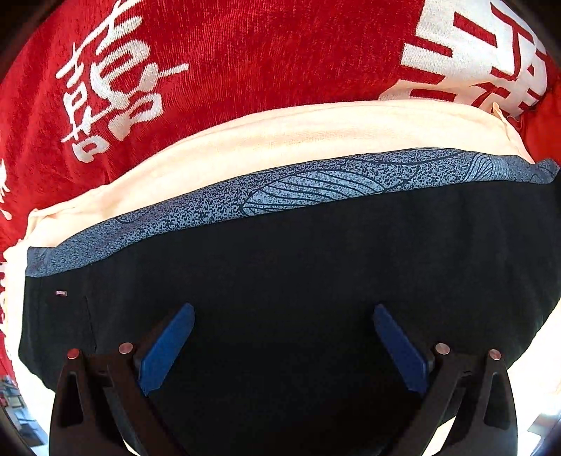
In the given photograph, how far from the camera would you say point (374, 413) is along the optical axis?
8.2 cm

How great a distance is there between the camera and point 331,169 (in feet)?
0.428

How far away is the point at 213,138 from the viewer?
0.169 meters

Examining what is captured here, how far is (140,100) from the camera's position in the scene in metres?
0.126

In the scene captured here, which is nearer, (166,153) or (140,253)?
(140,253)

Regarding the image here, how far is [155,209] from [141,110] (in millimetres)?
96

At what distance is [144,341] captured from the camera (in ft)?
0.227

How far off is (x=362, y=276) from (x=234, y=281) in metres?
0.074

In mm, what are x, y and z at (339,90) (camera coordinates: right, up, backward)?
(52, 136, -158)

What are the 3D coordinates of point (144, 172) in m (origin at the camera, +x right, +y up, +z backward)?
(-0.137, 0.066, -0.175)

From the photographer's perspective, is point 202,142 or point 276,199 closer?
point 276,199

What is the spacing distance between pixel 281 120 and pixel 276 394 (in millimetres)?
199

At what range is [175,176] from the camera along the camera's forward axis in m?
0.171

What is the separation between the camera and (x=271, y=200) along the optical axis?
0.437 ft

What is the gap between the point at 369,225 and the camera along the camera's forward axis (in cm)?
12.5

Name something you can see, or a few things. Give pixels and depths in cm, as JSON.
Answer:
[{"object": "blue patterned waistband", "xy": [315, 182], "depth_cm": 13.1}, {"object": "cream cloth", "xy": [280, 140], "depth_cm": 16.5}]

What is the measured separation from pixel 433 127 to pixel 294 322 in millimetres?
219

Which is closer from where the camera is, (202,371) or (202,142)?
(202,371)
